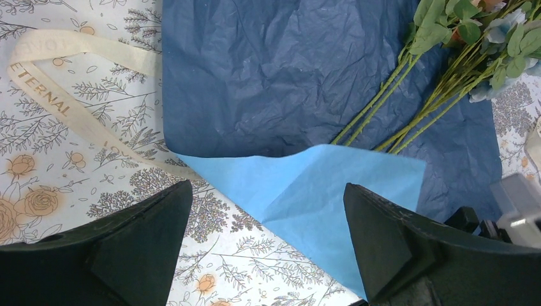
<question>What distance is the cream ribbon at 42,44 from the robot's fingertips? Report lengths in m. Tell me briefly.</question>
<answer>Looks like 0.268 m.</answer>
